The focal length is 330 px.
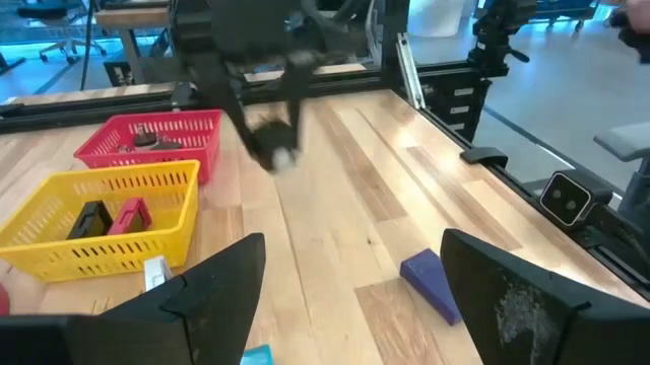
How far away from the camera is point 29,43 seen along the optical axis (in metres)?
3.933

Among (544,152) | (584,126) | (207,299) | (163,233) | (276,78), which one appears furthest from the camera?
(584,126)

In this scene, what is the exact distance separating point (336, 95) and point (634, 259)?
50.9 centimetres

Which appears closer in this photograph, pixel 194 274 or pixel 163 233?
pixel 194 274

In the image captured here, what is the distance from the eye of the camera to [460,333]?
0.253 m

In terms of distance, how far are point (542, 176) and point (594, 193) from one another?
71.53 inches

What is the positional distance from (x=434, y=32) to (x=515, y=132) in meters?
2.017

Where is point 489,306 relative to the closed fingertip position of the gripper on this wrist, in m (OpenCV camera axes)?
(0.030, 0.011, -0.029)

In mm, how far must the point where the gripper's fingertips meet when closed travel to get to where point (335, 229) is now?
241

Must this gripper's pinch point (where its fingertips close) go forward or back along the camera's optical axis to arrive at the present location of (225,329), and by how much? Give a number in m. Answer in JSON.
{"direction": "back", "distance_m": 0.036}

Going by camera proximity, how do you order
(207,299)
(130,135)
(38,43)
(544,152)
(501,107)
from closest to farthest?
(207,299)
(130,135)
(544,152)
(501,107)
(38,43)

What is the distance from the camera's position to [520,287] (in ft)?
0.228

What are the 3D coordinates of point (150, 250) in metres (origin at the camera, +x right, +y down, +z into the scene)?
(-0.152, 0.056, 0.281)

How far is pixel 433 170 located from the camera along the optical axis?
43.5 centimetres

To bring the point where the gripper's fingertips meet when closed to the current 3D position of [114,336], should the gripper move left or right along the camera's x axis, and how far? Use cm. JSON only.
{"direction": "left", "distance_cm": 3.7}

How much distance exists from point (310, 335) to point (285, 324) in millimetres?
22

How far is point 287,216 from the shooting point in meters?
0.367

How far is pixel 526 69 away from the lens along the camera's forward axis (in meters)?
3.275

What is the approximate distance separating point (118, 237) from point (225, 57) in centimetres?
16.9

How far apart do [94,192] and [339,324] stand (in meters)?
0.293

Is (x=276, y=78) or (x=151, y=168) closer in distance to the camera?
(x=151, y=168)

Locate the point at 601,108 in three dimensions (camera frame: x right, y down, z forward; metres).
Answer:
(2.106, -0.589, 2.492)

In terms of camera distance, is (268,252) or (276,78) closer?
(268,252)

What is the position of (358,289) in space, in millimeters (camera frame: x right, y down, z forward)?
(27, 91, 288)

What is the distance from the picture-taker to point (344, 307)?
274 mm

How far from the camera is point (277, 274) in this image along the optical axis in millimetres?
303

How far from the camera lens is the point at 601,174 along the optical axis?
1824mm
